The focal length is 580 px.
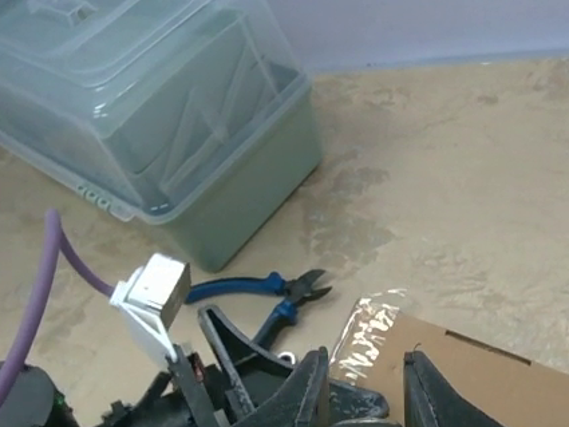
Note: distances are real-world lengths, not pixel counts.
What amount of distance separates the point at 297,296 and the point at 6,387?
29.0cm

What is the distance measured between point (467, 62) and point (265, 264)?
352mm

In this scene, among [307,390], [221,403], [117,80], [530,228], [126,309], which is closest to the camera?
[307,390]

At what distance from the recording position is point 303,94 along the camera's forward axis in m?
0.570

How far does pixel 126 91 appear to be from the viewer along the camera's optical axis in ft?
1.552

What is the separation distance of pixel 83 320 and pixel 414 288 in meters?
0.339

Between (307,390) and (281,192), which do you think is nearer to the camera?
(307,390)

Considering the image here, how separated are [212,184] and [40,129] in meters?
0.165

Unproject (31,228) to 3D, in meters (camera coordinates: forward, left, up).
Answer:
(0.751, 0.299, -0.019)

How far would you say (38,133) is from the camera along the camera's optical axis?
1.912 ft

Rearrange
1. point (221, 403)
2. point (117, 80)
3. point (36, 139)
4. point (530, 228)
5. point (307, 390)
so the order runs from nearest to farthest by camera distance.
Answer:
point (307, 390)
point (221, 403)
point (117, 80)
point (530, 228)
point (36, 139)

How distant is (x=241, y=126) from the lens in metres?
0.540

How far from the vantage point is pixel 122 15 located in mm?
549

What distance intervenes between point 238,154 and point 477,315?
0.254 m

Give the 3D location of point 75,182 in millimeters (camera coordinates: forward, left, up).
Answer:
(582, 192, 28)

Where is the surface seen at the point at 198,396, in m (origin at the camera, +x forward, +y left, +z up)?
(0.327, 0.046, -0.102)

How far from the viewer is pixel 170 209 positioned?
515mm

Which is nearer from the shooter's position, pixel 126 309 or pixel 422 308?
pixel 126 309

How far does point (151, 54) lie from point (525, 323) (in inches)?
14.67

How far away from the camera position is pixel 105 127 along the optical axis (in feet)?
1.538

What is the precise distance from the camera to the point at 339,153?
659mm

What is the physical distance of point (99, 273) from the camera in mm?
660

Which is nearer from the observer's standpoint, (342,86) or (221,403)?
(221,403)
